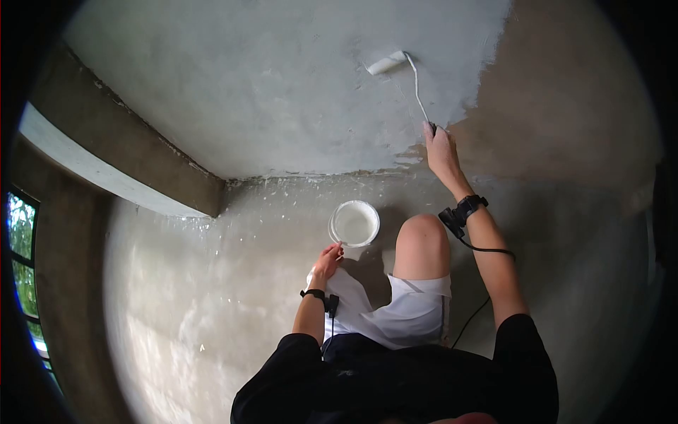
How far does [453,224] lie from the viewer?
0.413 meters

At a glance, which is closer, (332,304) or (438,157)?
(438,157)

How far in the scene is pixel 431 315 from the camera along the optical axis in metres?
0.393

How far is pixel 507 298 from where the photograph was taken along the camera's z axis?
28.8 centimetres

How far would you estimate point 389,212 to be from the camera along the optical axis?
1.001 meters

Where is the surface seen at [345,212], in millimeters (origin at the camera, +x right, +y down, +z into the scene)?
(20, 0, 853)

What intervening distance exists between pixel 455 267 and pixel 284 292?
0.791 metres

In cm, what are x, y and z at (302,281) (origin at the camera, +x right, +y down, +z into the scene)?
(-16.4, 30.2, 90.5)

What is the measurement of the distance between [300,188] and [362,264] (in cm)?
47.4

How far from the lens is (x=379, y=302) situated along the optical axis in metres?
0.741

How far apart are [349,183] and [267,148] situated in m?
0.418

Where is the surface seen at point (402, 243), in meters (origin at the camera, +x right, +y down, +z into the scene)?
(0.119, 0.060, 0.401)

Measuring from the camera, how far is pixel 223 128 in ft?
2.131

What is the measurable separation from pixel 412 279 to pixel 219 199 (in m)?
1.095

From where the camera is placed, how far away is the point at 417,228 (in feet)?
1.259

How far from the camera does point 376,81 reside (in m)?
0.479

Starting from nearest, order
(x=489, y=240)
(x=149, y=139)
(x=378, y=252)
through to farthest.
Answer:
(x=489, y=240)
(x=149, y=139)
(x=378, y=252)

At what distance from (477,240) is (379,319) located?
309mm

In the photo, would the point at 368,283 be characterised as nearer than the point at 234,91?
No

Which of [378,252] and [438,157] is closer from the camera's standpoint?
[438,157]

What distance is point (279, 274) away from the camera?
3.055 ft

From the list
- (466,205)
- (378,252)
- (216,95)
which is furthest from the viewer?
(378,252)

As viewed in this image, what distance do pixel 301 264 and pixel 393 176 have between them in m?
0.601
